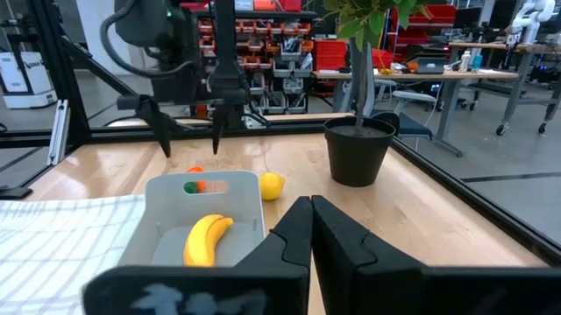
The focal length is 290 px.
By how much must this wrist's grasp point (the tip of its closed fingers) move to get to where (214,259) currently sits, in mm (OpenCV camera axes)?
(-88, 96, 214)

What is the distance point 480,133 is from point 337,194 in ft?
12.775

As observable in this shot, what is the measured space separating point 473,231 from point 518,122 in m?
4.744

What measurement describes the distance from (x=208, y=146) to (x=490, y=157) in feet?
10.424

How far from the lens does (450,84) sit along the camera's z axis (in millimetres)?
2890

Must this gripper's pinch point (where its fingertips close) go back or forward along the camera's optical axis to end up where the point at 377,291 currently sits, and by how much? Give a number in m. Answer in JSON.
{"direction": "back", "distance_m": 0.061}

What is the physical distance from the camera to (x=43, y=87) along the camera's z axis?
11.522ft

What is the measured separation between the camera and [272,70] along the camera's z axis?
7.767 ft

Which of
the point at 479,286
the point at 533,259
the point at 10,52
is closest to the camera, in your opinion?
the point at 479,286

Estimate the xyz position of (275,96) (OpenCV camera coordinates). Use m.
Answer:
(-0.052, -0.537, 2.442)

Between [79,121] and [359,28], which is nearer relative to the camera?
[359,28]

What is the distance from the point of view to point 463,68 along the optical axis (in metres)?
2.780

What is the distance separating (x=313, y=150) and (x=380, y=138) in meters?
0.218

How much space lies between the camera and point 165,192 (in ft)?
1.172

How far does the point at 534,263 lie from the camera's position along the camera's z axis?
1.071 feet

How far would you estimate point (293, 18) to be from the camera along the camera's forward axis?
2244 millimetres

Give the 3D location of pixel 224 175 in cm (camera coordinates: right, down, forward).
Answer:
(-7.3, 2.1, 36.5)

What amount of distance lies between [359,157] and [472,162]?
284.8 cm

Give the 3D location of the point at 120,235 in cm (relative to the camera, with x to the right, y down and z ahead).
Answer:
(-20.1, 9.6, 35.1)

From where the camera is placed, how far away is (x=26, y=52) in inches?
132.17

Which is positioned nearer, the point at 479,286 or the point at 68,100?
the point at 479,286

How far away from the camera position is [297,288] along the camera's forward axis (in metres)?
0.035

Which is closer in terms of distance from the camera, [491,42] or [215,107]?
[215,107]

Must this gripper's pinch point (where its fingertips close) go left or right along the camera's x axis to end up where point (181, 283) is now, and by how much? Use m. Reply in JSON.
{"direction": "left", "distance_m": 0.023}

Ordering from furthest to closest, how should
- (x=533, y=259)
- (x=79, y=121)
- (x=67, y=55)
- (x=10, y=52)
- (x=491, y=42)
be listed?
(x=491, y=42)
(x=10, y=52)
(x=79, y=121)
(x=67, y=55)
(x=533, y=259)

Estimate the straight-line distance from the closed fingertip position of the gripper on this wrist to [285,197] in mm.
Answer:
354

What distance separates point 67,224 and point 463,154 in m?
3.312
